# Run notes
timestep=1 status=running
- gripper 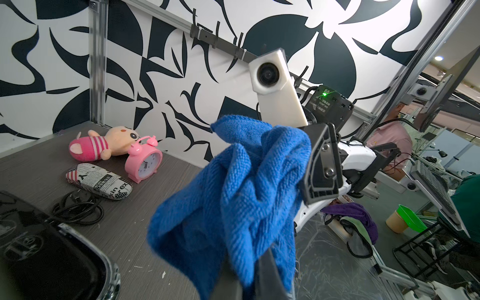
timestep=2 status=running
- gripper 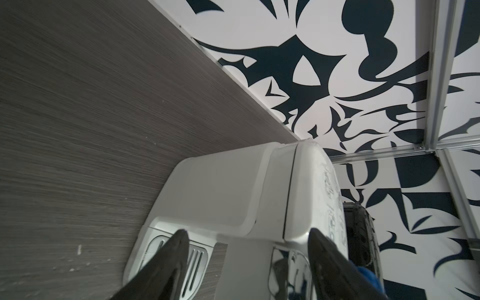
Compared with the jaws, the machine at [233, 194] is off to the left.
